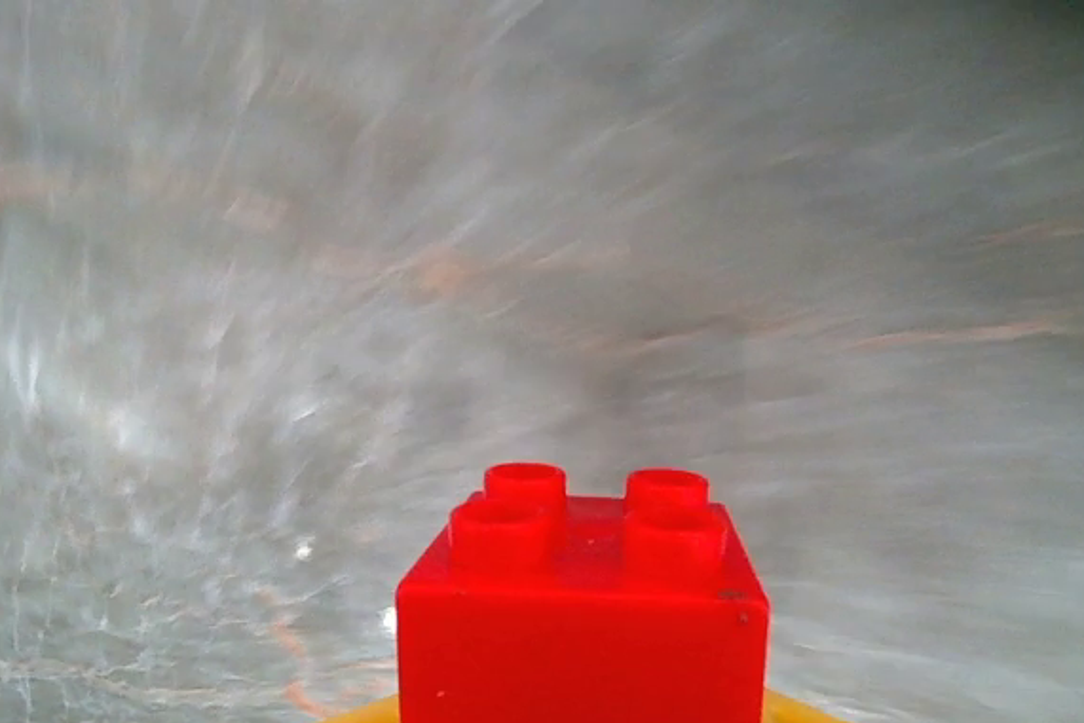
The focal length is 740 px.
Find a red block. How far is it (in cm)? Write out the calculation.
Pixel: (583, 634)
Edge pixels: (401, 687), (762, 687)
Apparent span = 762 - 401 = 361 px
Real span ≈ 3.1 cm
Depth = focal length × real span / apparent span = 740 × 3.1 / 361 = 6.4 cm
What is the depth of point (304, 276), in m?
0.161
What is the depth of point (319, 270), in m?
0.160
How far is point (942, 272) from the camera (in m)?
0.146
